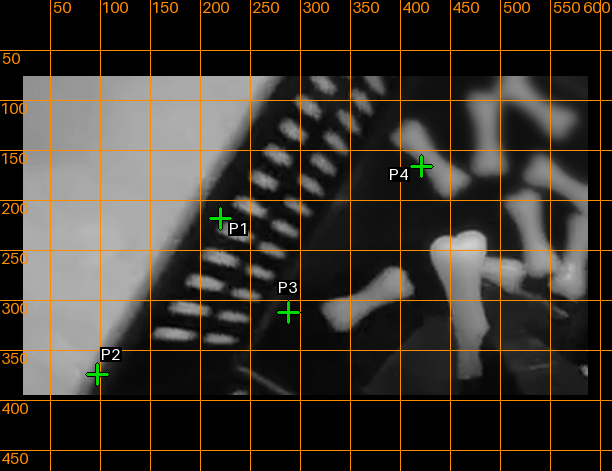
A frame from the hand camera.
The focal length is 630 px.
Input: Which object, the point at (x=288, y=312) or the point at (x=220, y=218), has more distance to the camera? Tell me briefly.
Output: The point at (x=288, y=312) is the more distant one.
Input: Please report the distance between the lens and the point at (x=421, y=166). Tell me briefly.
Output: 7.2 in, roughly.
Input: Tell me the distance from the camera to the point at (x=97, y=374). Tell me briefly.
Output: About 5.6 in from the camera.
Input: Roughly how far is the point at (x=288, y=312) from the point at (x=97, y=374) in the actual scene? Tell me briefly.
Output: I'd say 2.4 in.
